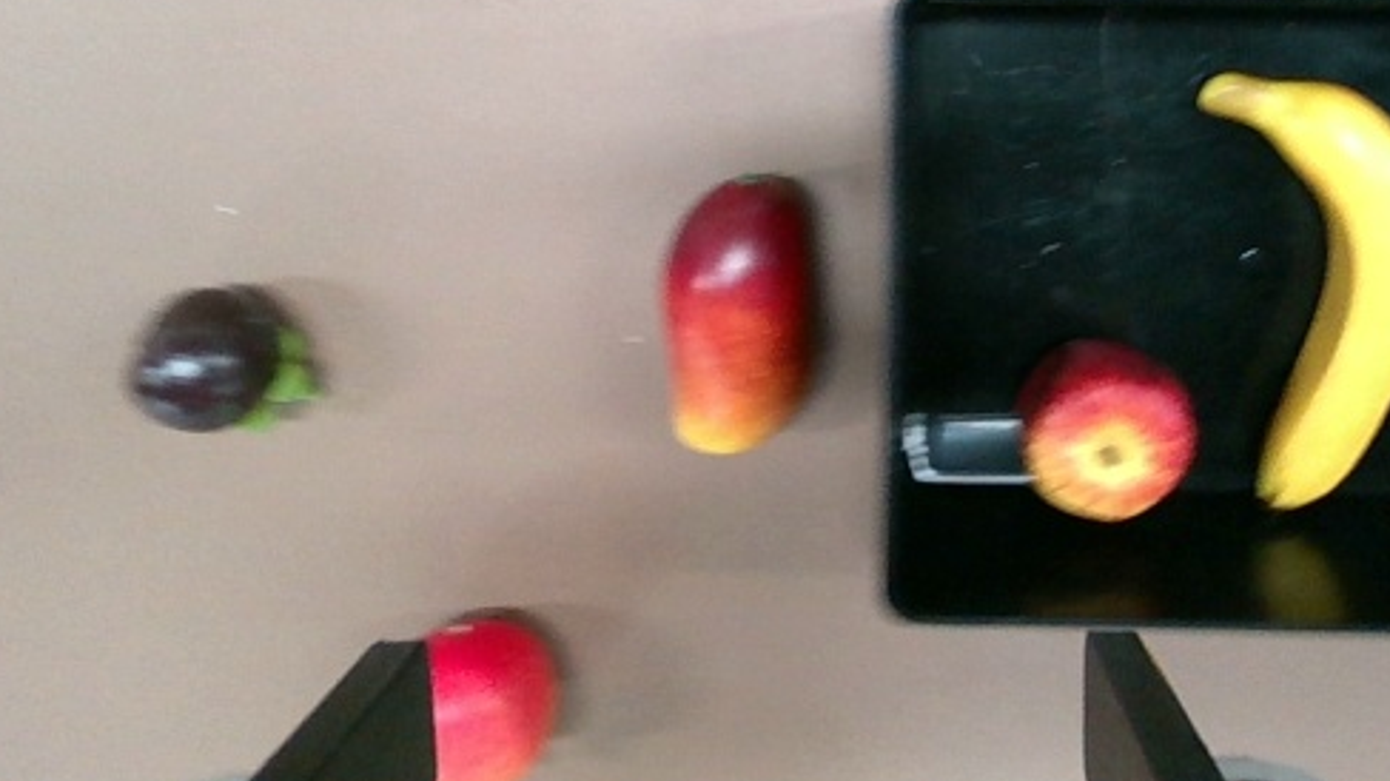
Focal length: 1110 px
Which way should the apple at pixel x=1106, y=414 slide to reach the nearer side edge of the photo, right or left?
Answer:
right
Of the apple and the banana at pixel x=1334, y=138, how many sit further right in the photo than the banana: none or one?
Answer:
none
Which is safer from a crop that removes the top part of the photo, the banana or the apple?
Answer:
the apple
